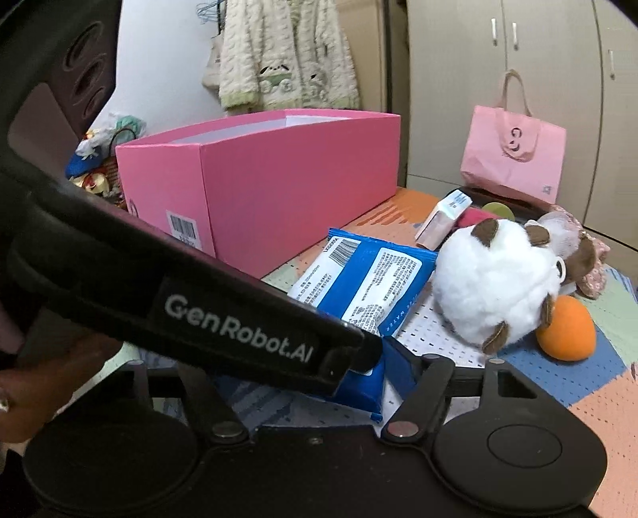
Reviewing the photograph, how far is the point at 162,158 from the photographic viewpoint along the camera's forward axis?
18.2 centimetres

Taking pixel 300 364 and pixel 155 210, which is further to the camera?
pixel 155 210

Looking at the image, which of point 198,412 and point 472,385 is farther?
point 472,385

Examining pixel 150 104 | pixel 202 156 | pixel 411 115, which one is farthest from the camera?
pixel 150 104

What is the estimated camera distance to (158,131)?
1203mm

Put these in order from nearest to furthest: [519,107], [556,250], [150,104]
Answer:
[556,250] → [519,107] → [150,104]

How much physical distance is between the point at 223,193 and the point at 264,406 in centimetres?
12.6

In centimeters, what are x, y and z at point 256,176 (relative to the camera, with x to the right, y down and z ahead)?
(-3.9, -6.8, 19.0)

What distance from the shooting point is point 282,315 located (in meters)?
0.06

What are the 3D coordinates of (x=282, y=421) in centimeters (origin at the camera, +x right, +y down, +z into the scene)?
(-1.5, 6.8, 12.9)

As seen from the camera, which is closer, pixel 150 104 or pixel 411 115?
pixel 411 115

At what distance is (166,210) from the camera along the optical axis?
214mm

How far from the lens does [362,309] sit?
0.16 m

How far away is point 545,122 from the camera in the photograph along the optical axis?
59.1 cm

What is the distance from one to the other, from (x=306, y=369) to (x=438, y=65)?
110.7 cm

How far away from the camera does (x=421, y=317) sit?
188 millimetres

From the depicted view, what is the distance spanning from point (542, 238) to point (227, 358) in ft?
0.58

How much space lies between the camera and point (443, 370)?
88 mm

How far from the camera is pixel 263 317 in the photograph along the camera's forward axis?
0.183 feet

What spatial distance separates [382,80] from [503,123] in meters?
0.56

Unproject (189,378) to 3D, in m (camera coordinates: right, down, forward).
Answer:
(-0.038, 0.031, 0.081)

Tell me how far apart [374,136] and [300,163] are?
12.5 centimetres

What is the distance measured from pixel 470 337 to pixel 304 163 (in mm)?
172
